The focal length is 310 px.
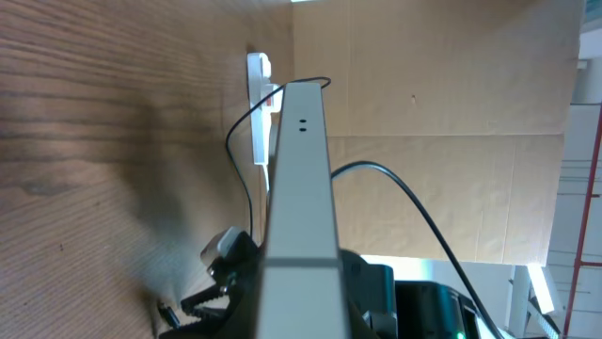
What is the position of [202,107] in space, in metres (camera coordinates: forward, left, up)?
(0.391, 0.129, 0.080)

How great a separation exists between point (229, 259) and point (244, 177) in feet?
0.941

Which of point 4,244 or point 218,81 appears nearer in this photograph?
point 4,244

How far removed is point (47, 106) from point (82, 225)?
0.084 metres

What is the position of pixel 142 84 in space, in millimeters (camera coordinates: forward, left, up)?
(279, 148, 79)

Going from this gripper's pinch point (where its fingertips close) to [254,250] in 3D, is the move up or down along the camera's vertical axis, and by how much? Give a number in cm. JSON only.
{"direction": "down", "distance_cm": 4.4}

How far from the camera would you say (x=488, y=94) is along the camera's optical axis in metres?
0.853

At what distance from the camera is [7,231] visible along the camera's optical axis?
0.171m

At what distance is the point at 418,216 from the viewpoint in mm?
975

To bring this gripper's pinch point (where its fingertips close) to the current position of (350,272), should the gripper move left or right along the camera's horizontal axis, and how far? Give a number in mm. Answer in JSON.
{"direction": "right", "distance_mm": 36}

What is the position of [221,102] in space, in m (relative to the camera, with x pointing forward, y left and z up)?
(0.445, 0.119, 0.099)

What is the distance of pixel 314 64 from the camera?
0.940 m

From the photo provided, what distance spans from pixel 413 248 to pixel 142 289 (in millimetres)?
892

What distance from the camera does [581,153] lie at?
2568 mm

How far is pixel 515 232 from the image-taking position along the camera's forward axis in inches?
36.32

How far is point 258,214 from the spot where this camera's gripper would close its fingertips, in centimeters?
53.4

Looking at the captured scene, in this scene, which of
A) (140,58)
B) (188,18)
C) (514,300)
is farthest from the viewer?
(514,300)

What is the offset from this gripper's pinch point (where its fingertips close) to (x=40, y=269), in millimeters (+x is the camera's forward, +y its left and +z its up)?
(94, 164, -29)

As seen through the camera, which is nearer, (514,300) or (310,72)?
(310,72)

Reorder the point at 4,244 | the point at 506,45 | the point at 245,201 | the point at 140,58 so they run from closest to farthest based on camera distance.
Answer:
the point at 4,244 → the point at 140,58 → the point at 245,201 → the point at 506,45

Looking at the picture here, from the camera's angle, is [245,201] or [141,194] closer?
[141,194]

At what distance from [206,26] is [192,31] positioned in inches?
1.61

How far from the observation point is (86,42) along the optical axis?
220 millimetres

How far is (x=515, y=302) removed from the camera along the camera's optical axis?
3.347m

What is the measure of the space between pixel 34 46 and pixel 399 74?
859 millimetres

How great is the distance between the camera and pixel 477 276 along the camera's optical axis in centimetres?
341.0

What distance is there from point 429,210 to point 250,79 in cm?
70.5
